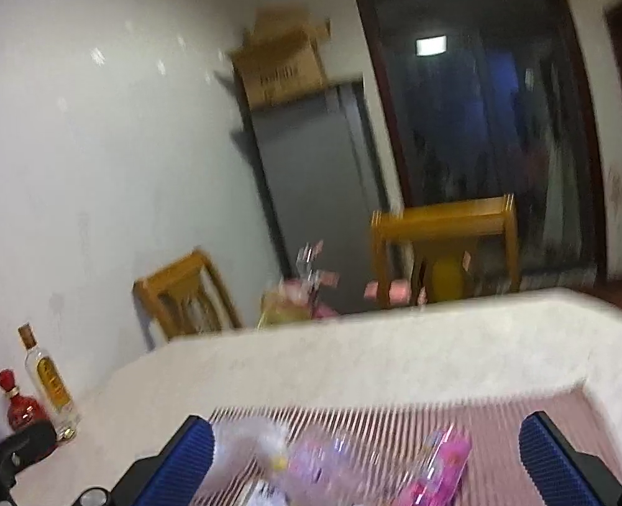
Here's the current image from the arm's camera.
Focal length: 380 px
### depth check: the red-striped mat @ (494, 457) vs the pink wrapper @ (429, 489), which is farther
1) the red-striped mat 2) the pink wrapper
1

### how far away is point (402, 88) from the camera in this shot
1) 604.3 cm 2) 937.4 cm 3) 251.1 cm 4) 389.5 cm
3

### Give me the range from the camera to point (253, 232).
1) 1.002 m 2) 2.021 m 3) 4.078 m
2

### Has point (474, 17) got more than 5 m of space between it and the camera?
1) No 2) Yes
1

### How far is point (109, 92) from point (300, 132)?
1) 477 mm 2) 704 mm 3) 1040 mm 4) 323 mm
3

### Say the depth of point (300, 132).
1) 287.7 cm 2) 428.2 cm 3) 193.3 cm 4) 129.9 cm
3

